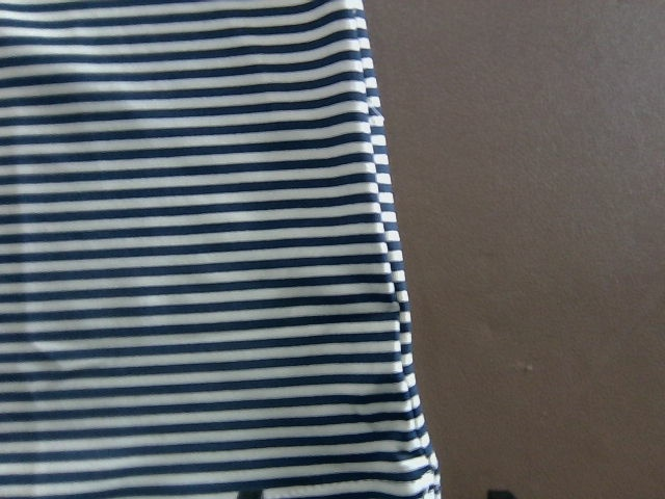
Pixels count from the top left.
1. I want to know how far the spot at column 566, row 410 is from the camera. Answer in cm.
16.2 centimeters
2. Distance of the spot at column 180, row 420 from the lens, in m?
0.156 meters
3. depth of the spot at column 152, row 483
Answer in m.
0.154 meters
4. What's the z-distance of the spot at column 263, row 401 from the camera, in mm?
157 millimeters
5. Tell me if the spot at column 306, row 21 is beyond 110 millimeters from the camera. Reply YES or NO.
YES
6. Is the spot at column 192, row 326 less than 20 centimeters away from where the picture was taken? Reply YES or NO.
YES
